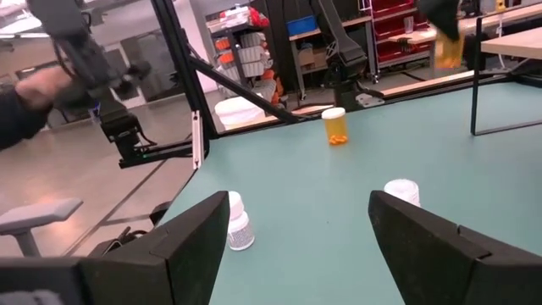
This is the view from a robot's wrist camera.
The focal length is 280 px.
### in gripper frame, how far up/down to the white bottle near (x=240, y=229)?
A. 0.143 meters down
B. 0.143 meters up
A

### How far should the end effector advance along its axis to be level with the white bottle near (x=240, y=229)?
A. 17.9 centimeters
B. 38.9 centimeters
A

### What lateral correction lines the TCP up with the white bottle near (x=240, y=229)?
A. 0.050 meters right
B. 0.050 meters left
B

